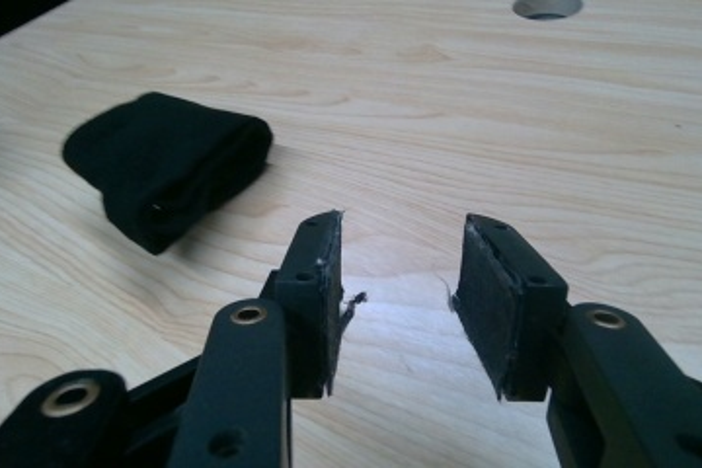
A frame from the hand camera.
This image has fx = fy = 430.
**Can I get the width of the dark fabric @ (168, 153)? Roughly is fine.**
0.07 metres

